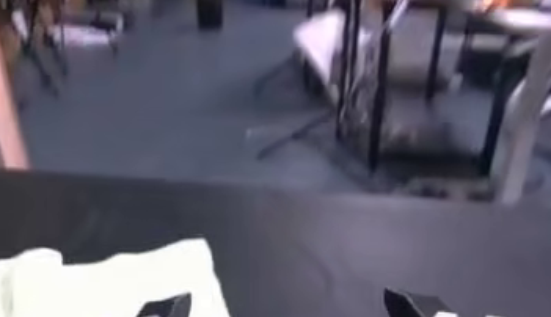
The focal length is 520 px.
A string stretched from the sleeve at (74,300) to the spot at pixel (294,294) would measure 0.14 metres.
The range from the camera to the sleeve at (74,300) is 0.33 metres.
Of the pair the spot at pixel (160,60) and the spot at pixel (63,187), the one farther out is the spot at pixel (160,60).
